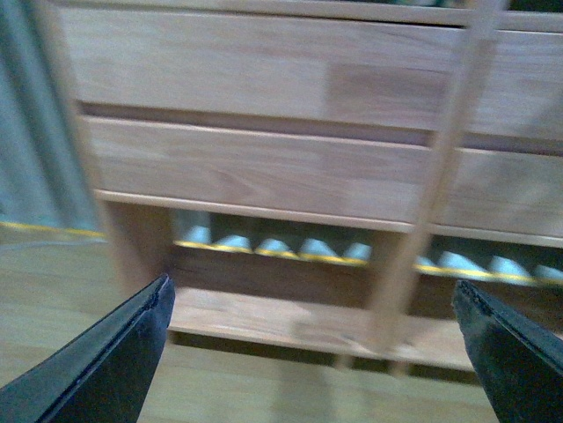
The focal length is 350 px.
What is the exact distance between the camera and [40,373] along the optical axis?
0.209 feet

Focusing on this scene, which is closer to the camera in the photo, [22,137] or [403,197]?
[403,197]

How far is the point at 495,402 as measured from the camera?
0.273 ft

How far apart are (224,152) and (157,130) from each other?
10.9 centimetres

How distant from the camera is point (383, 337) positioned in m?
0.763

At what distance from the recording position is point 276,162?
0.548 m

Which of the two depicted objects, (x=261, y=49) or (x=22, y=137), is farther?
(x=22, y=137)

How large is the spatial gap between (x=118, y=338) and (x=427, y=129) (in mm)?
504

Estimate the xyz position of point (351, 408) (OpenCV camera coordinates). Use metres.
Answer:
(0.160, 0.436, 0.793)

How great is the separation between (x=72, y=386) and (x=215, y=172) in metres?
0.525

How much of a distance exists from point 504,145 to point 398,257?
24.7cm

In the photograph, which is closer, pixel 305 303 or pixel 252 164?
pixel 252 164

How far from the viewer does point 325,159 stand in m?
0.534

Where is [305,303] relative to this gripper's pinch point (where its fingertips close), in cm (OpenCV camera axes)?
(5.4, 20.2, 80.1)

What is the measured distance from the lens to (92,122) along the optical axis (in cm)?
55.4

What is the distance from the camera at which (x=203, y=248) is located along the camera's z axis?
3.504 ft

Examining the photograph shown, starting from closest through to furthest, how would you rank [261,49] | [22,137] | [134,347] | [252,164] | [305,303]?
[134,347], [261,49], [252,164], [305,303], [22,137]

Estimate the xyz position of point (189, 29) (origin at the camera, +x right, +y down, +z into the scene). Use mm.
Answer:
(-121, -246, 460)

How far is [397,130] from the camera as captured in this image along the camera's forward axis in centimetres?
50.2

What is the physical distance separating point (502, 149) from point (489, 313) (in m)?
0.511

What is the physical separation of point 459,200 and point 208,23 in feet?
1.470

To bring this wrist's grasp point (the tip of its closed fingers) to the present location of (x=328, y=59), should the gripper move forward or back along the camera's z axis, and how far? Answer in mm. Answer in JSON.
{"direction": "forward", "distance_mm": 355}

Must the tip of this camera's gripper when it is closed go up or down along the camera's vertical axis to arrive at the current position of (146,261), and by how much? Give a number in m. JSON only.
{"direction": "down", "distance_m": 0.090}

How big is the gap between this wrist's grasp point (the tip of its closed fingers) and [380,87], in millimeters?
431

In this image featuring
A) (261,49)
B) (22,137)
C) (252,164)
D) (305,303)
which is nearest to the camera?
(261,49)

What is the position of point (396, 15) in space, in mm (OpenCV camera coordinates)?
(140, -244, 423)

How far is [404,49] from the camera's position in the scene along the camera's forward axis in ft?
1.443
